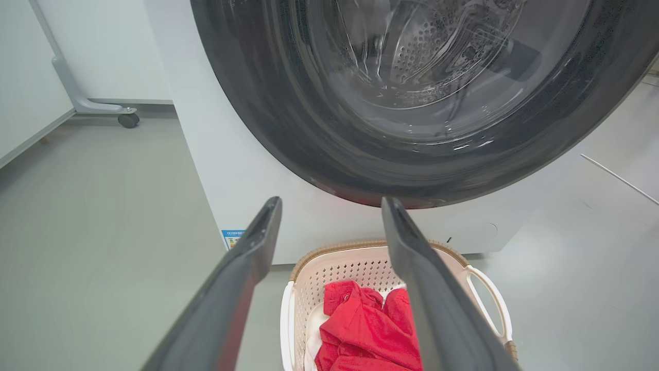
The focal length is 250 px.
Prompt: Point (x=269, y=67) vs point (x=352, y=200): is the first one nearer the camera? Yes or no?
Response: Yes.

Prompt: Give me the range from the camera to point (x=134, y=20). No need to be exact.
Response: 792 mm.

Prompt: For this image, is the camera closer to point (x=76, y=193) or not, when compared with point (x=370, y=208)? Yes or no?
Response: No.

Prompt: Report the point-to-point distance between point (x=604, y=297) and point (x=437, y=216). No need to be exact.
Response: 525 mm.

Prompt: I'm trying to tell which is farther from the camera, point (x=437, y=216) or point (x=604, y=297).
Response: Point (x=604, y=297).

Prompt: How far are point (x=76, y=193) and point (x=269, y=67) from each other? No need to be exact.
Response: 781 mm.

